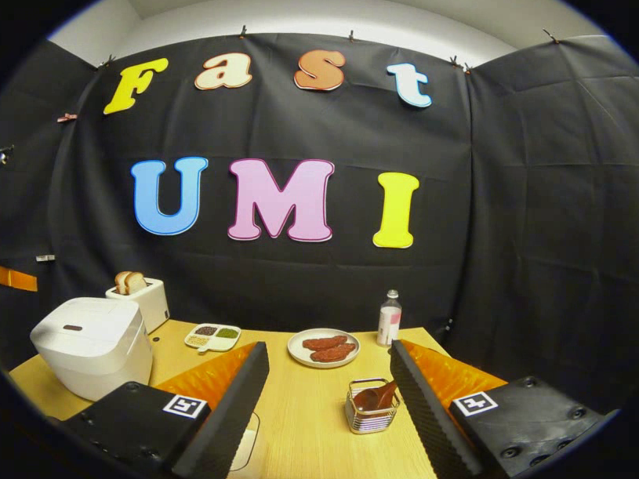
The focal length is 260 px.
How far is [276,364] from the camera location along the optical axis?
22.25 inches

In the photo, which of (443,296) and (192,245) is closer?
(192,245)

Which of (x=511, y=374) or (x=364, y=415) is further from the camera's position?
(x=511, y=374)

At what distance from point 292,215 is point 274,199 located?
8.9 cm

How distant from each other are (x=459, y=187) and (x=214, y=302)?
1.109 metres

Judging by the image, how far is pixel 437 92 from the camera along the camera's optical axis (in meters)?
0.893

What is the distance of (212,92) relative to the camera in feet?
2.394

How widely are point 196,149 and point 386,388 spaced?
36.78 inches

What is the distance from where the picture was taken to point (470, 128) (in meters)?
0.922

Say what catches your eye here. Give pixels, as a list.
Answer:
- chopstick holder (371, 423)
- rice cooker (92, 345)
- wooden table (312, 431)

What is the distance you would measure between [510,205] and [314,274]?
0.797m

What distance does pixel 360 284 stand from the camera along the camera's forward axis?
89.1 cm

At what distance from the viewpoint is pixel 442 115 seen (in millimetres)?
900

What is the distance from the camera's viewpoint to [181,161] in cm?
74.8

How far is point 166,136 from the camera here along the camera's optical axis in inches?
28.06

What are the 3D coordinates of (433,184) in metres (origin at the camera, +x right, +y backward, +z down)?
(0.457, -0.909, -0.248)

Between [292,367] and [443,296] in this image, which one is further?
[443,296]

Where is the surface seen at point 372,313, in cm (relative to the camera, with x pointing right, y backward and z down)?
(20.1, -90.7, 32.1)
